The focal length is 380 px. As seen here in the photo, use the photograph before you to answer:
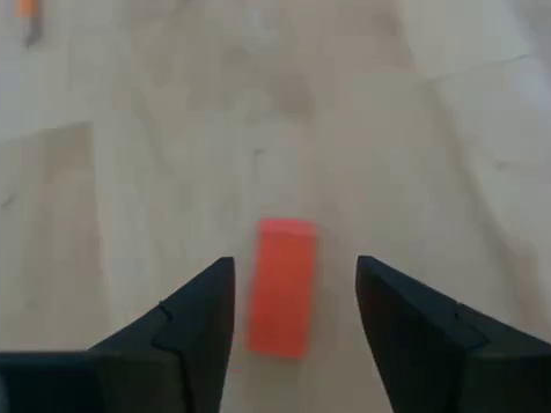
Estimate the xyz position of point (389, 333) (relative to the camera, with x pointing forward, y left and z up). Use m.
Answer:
(0.085, -0.026, -0.029)

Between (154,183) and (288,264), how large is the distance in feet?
0.20

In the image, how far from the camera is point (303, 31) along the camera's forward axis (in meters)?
0.17

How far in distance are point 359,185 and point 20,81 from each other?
0.517 feet

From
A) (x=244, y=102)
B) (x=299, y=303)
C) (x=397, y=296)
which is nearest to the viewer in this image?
(x=397, y=296)

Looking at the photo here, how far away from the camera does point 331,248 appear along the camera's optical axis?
13.7 cm

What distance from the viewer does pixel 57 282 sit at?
13.8 centimetres

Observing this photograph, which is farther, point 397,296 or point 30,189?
point 30,189

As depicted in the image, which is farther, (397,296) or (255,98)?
(255,98)

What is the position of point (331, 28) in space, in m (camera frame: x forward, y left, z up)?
(0.164, -0.024, 0.078)

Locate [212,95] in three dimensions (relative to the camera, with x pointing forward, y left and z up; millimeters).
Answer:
(158, 27, 47)

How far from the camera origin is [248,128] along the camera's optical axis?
15.3 cm

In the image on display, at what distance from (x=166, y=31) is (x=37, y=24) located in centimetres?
6.5

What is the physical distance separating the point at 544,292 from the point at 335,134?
0.300 feet

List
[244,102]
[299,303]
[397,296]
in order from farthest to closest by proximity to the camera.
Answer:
[244,102]
[299,303]
[397,296]

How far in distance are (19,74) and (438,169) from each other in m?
0.19

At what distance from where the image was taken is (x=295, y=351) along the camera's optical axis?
127 mm

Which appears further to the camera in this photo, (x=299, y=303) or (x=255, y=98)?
(x=255, y=98)

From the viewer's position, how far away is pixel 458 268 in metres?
0.13

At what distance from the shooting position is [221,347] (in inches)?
3.31

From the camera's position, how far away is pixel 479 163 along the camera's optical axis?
5.63 inches

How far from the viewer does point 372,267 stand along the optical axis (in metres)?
0.10
